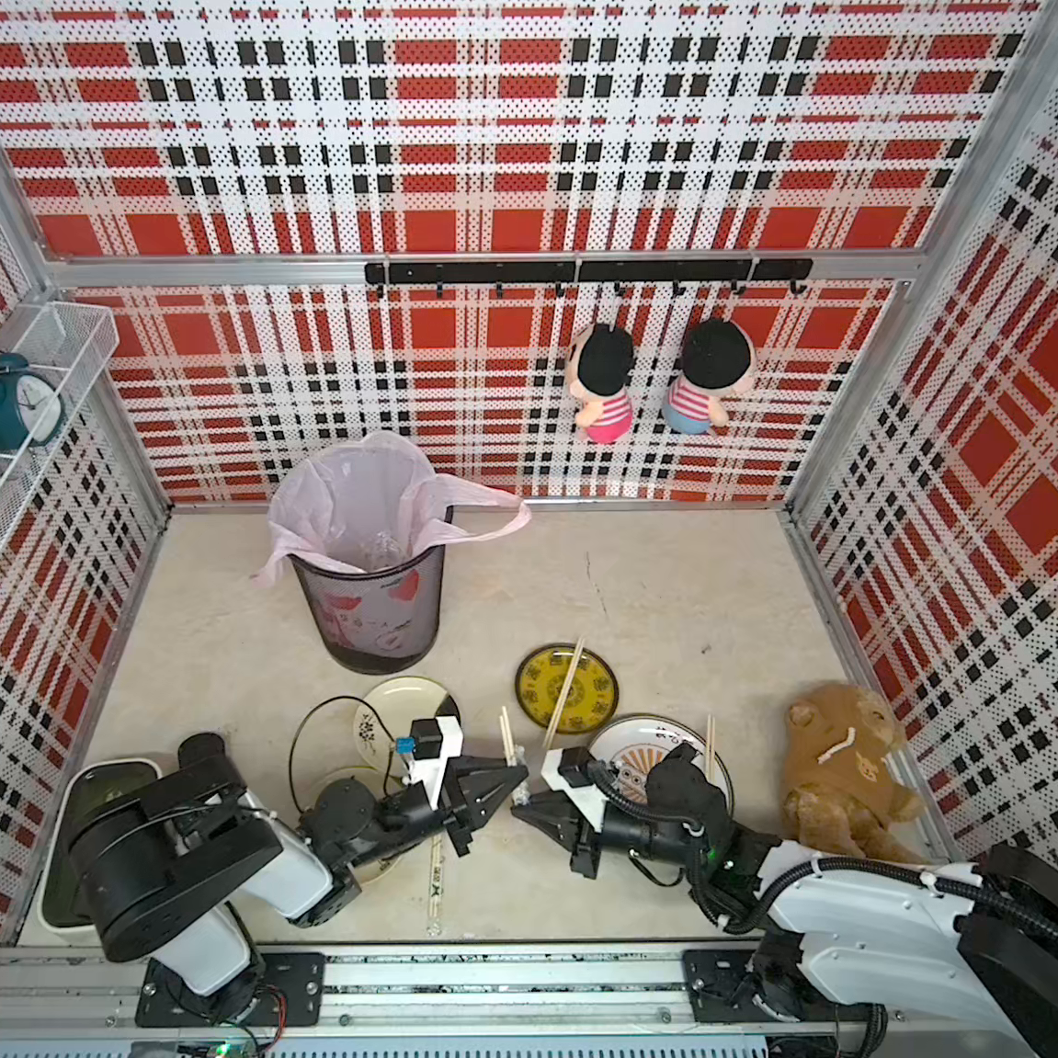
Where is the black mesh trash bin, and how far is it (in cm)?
(370, 620), 88.8 cm
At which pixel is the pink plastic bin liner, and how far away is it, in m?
(375, 500), 0.960 m
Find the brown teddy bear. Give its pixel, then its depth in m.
(841, 795), 0.796 m
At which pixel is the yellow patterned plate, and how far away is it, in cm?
(591, 699), 98.2 cm
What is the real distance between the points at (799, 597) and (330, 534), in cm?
76.5
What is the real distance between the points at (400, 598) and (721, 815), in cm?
45.5
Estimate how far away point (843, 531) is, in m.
1.142
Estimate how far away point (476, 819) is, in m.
0.711
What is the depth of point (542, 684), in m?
1.001
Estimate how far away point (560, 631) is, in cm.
106.0
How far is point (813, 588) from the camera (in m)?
1.133
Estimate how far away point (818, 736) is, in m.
0.844
